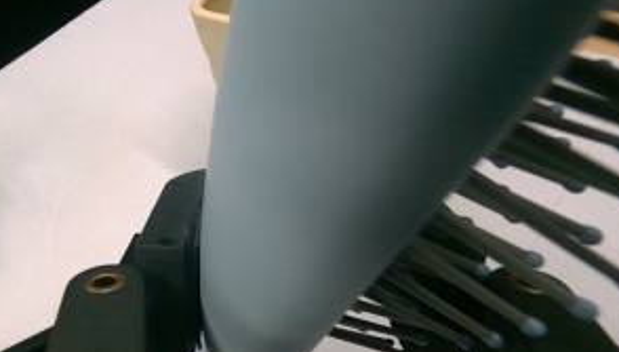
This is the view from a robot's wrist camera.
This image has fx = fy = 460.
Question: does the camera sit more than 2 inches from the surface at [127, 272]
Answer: Yes.

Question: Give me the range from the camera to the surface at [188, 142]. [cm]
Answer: ~34.3 centimeters.

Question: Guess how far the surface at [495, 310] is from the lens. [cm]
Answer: ~7.1 centimeters.

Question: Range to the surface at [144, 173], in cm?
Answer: ~32.7 centimeters.

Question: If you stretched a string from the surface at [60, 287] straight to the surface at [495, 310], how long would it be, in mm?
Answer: ~278 millimeters.

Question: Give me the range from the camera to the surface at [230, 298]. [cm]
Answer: ~7.0 centimeters.

